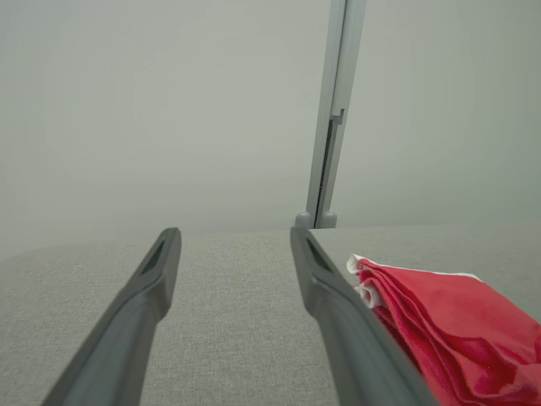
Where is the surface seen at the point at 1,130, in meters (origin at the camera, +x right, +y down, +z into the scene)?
(-0.612, -0.168, 0.559)

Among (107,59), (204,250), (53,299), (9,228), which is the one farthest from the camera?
(9,228)

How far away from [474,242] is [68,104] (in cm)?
79.7

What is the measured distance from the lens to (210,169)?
0.68 metres

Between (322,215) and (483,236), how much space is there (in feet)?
1.31

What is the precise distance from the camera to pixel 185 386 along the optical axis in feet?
0.62

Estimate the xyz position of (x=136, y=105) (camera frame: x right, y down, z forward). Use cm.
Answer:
(-29.8, -21.8, 59.4)

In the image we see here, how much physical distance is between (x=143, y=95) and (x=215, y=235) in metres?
0.39

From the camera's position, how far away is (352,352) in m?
0.06

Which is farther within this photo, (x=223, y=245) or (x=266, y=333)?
(x=223, y=245)

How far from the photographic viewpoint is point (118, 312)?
0.197ft

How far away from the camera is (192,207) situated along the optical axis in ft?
2.35

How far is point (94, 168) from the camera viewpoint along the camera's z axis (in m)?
0.63

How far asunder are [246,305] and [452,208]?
802mm

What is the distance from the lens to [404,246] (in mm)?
389

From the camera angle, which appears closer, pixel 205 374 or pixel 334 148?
pixel 205 374

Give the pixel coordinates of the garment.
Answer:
(451, 322)

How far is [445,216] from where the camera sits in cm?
85.3
